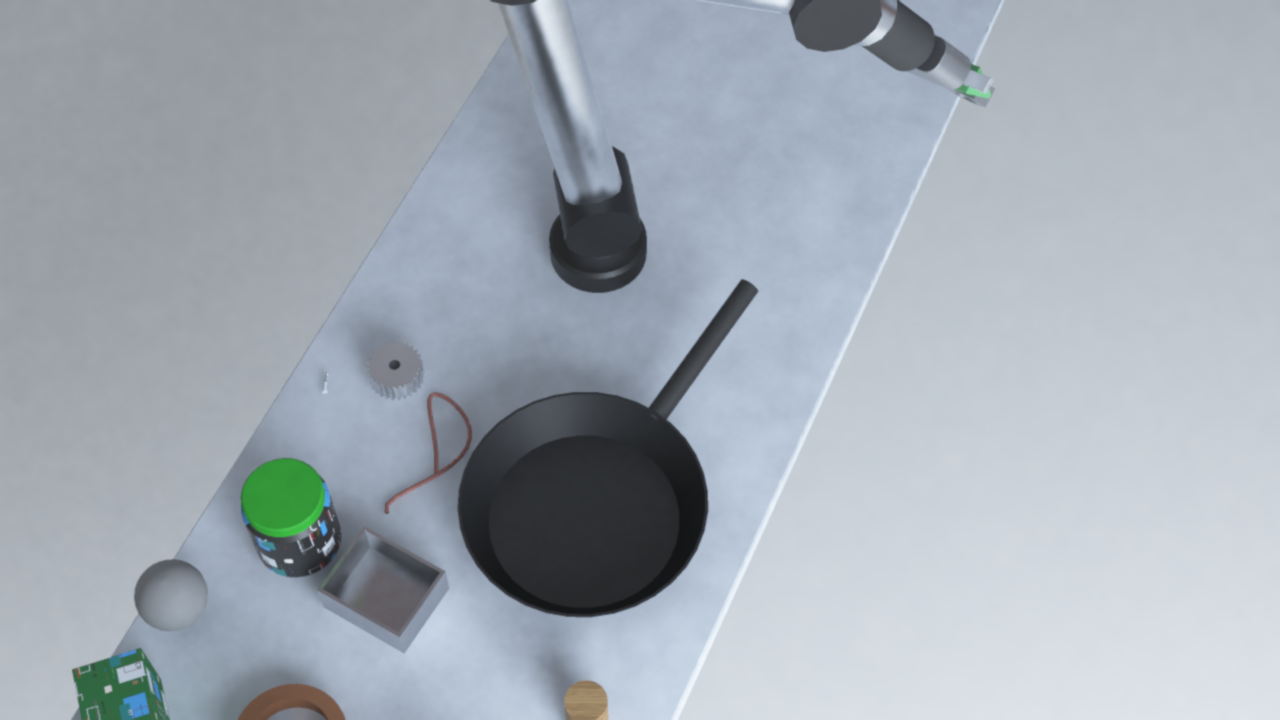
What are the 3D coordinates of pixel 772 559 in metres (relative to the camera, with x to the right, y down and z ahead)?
(0.178, 0.268, 2.363)

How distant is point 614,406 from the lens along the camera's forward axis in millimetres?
1744

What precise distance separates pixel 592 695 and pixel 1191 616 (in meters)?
1.076

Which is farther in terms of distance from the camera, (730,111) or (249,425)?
(249,425)

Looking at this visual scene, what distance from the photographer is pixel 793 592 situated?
7.672 ft

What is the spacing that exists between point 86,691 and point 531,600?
403 mm

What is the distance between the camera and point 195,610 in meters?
1.626

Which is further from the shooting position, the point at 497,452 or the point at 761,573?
the point at 761,573

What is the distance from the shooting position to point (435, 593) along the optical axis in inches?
64.99

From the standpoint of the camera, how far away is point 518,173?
193.6 centimetres

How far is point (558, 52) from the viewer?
155.0cm

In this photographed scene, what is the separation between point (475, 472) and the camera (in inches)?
67.21

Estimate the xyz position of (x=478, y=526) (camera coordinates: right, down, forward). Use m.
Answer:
(-0.155, 0.160, 1.694)

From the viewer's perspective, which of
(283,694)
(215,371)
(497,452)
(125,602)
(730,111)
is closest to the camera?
(283,694)

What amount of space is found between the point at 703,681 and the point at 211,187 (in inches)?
42.35

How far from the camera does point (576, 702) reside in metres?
1.571

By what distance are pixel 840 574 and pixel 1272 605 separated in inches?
22.53
